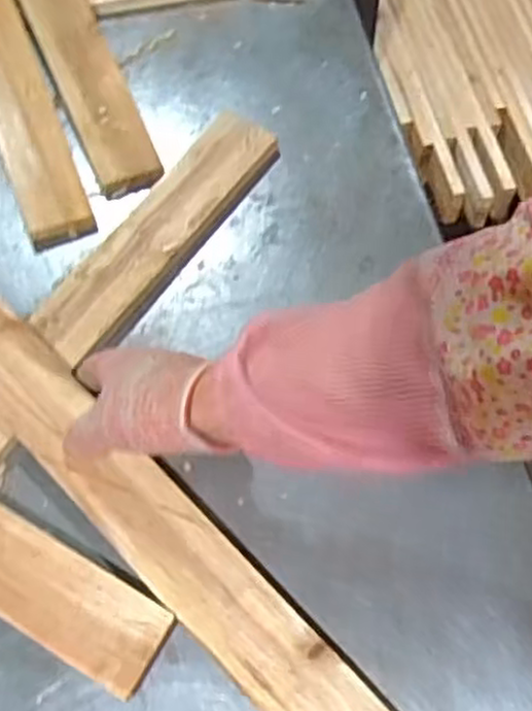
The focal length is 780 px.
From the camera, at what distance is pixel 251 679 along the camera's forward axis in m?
0.49

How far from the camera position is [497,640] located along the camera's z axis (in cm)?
52.1

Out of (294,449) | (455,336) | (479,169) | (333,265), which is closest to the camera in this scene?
(455,336)

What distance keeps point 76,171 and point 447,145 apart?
451 millimetres

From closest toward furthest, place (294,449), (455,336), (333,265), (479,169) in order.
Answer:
(455,336) < (294,449) < (333,265) < (479,169)

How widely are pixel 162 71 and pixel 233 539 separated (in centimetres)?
45.9

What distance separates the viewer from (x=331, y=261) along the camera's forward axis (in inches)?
25.42

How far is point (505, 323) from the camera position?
1.027ft

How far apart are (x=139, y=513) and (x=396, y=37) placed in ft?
2.38

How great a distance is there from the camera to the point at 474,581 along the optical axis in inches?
21.08

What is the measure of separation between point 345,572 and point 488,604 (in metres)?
0.10

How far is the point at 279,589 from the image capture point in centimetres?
51.7

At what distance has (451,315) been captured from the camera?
0.35 meters

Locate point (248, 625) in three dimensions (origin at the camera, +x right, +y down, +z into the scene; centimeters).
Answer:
(-1.1, 17.5, 50.6)

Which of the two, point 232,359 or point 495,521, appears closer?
point 232,359

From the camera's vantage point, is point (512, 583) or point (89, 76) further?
point (89, 76)

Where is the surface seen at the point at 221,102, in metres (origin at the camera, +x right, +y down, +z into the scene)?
(-0.042, -0.238, 0.725)

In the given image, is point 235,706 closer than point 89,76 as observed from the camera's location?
Yes

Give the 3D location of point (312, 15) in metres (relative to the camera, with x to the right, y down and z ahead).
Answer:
(0.046, -0.338, 0.768)

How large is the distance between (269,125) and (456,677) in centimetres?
47.6

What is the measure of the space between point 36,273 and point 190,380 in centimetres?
25.1

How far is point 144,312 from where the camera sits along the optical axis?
62.7cm

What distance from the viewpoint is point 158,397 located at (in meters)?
0.48
